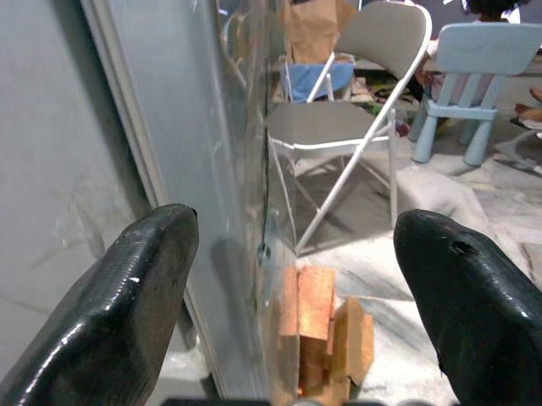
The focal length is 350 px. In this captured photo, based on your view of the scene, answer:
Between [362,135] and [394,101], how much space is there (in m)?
0.127

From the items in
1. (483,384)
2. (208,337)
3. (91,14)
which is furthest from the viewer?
(208,337)

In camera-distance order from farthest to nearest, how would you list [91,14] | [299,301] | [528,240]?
[528,240] → [299,301] → [91,14]

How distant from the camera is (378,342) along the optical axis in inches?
35.57

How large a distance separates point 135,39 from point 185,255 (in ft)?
0.234

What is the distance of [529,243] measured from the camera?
1.144 metres

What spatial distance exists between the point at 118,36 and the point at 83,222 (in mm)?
81

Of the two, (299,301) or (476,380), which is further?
(299,301)

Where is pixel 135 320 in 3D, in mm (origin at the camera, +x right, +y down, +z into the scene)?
(-25, 21, 62)

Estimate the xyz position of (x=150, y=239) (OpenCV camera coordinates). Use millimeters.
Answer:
(-26, 8, 72)

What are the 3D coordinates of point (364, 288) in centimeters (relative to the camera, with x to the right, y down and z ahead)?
(27.2, 25.1, 101.3)

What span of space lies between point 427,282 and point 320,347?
74.4 centimetres

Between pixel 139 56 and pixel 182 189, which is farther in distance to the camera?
pixel 182 189

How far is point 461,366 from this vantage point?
0.070 meters

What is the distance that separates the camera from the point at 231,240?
0.540ft

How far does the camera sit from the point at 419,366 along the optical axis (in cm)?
85.6

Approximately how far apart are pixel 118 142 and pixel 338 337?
33.45 inches

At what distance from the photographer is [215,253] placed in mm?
166

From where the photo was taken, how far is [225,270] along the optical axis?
175mm

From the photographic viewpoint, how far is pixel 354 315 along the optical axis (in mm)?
902

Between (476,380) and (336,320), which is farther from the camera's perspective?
(336,320)

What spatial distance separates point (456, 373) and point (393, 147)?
1.009 m

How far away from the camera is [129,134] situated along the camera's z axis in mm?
126
